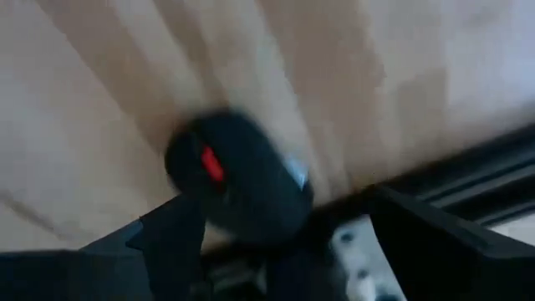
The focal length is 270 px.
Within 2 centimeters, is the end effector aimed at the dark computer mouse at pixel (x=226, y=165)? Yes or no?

No

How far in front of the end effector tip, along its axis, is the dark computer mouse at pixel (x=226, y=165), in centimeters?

2.9

